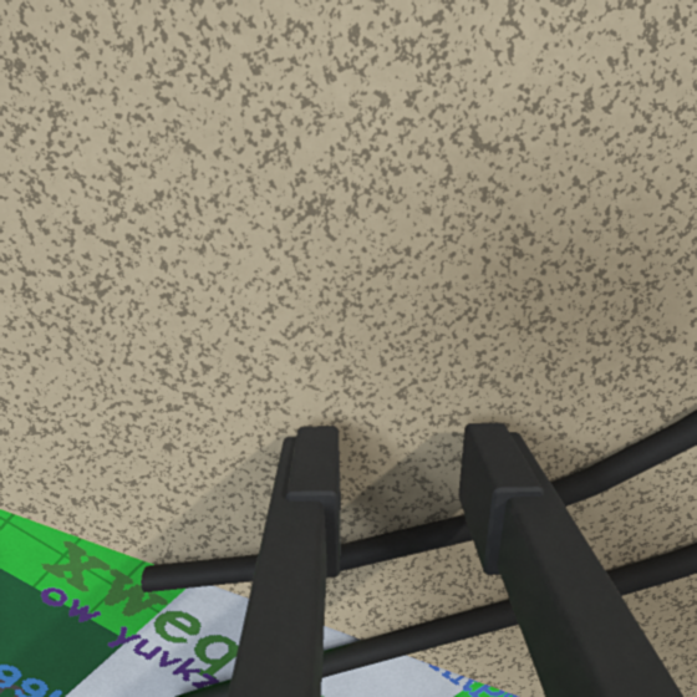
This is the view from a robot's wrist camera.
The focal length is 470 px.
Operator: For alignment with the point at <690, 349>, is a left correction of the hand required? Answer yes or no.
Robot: No
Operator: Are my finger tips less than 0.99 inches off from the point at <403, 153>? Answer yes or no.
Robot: No
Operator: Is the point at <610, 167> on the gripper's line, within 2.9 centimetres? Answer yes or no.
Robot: No
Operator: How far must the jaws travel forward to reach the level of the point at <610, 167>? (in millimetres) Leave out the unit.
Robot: 6
